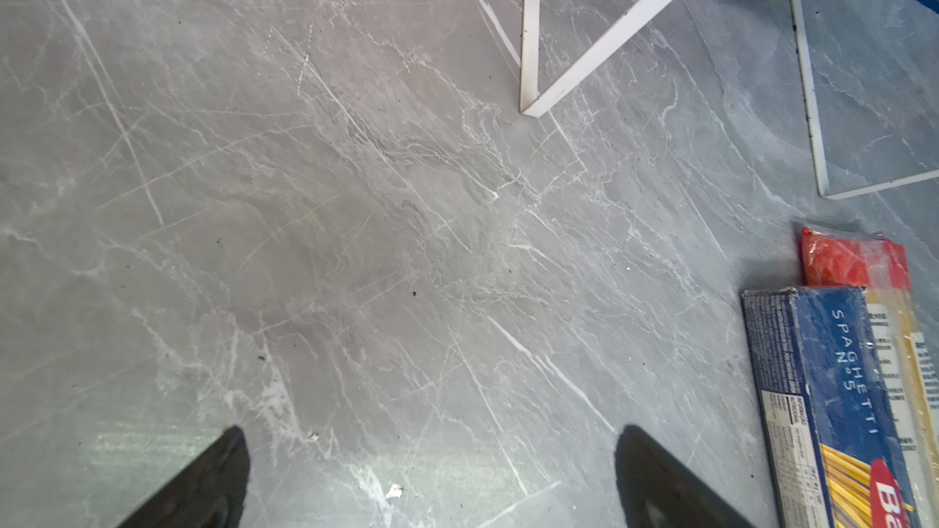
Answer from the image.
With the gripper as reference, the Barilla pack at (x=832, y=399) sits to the right.
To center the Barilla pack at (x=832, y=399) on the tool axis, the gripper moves 241 millimeters to the right and 97 millimeters down.
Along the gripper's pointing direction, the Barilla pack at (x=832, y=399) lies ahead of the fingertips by 97 millimeters.
